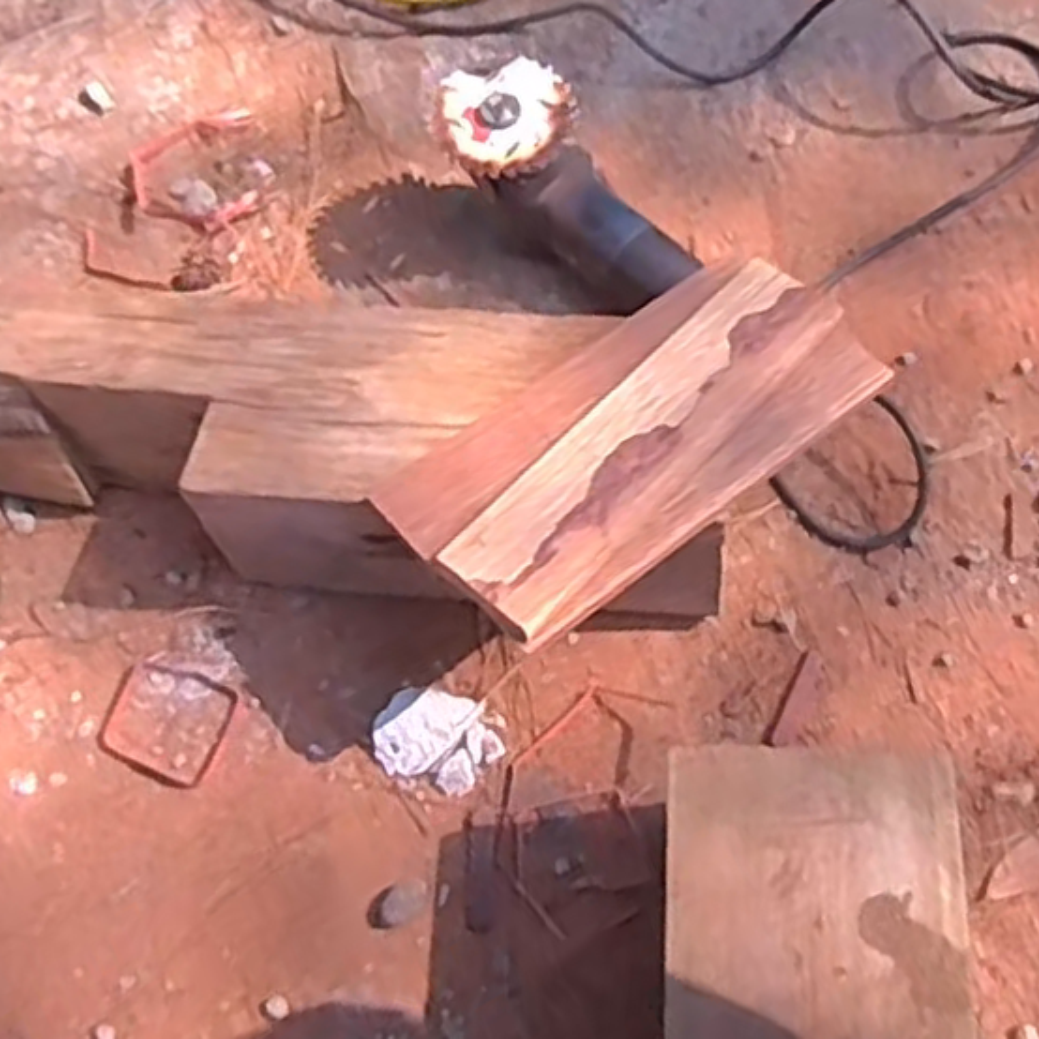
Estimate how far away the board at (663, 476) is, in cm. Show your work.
Opposite edges: (446, 579), (826, 294)
Real size ≈ 25.8 cm
Apparent size = √((826 - 446)² + (579 - 294)²) = 475 px
Focal length ≈ 1180 px
Distance from the camera = focal length × real size / apparent size = 1180 × 25.8 / 475 = 64.1 cm
